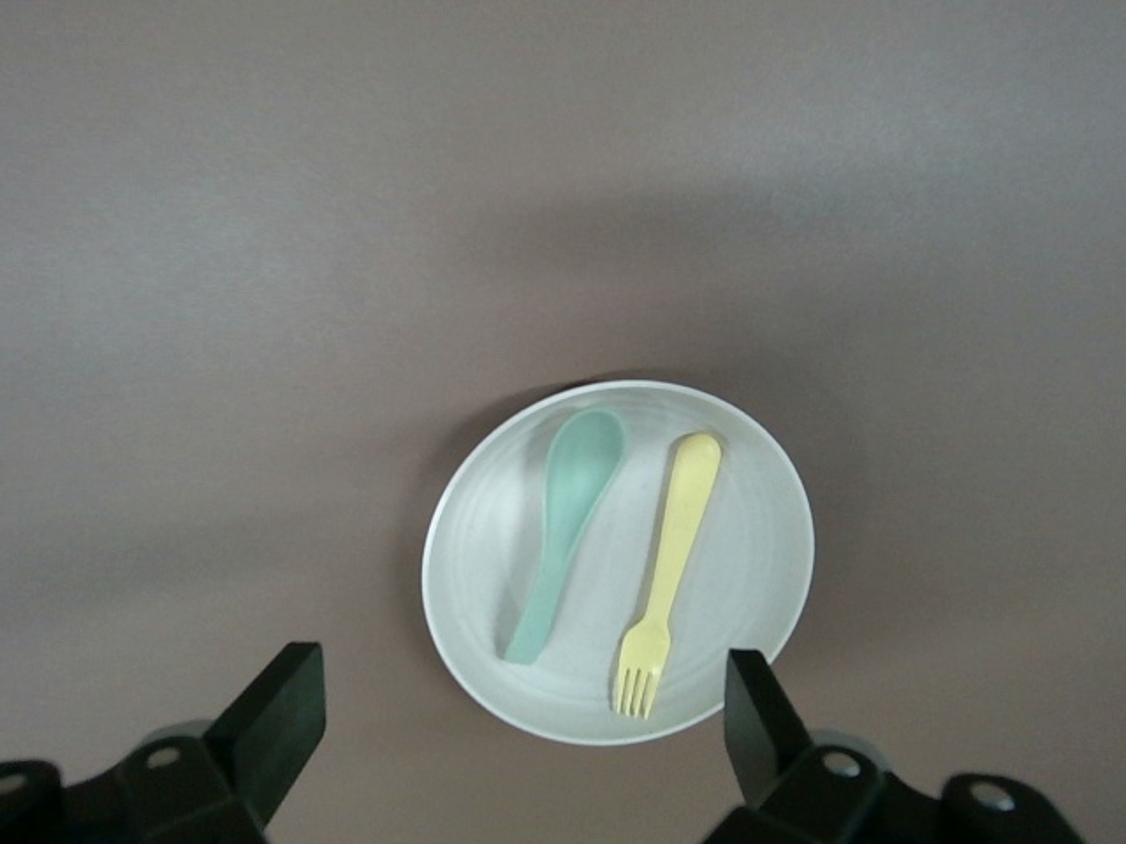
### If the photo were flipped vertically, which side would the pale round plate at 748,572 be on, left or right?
right

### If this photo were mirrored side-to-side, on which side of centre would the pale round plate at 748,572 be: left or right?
left

